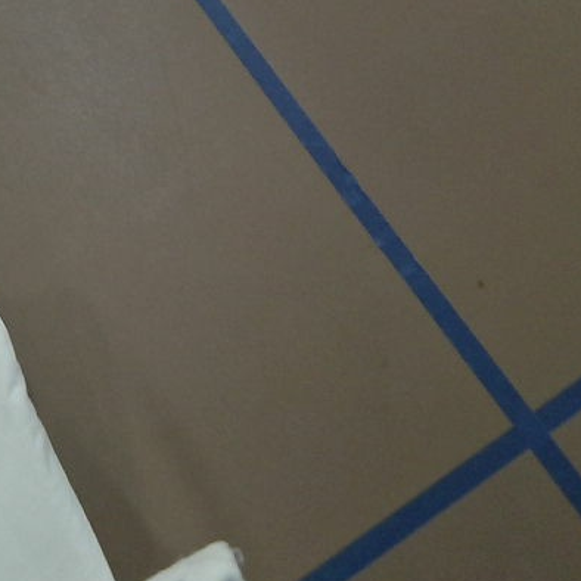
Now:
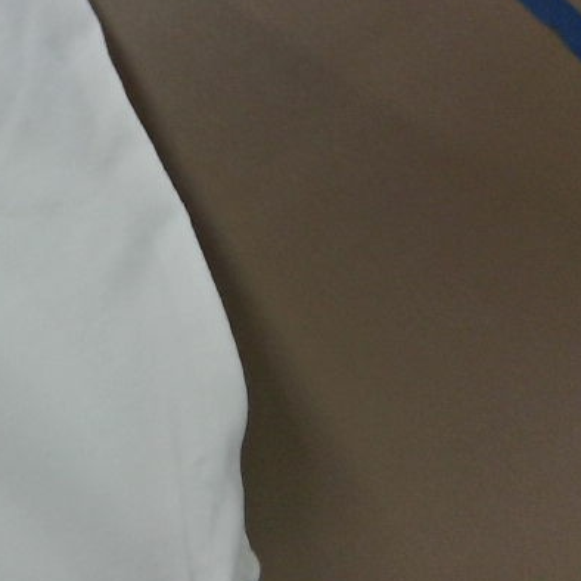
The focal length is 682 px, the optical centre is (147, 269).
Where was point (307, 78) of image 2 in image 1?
out of view
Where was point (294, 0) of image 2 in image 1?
out of view
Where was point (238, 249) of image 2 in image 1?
out of view
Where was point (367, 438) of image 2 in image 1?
out of view
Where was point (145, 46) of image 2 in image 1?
out of view
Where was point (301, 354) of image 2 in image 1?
out of view
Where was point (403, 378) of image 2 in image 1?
out of view
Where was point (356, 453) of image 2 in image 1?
out of view
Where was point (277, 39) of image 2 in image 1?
out of view
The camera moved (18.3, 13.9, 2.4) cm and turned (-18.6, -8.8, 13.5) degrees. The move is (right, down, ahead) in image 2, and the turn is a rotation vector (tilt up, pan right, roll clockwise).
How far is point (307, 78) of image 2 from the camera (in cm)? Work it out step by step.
Same point in image 1: out of view, so can't triangulate
Estimated depth ~ 22.6 cm
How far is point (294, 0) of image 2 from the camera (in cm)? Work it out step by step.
Same point in image 1: out of view, so can't triangulate
Estimated depth ~ 22.4 cm
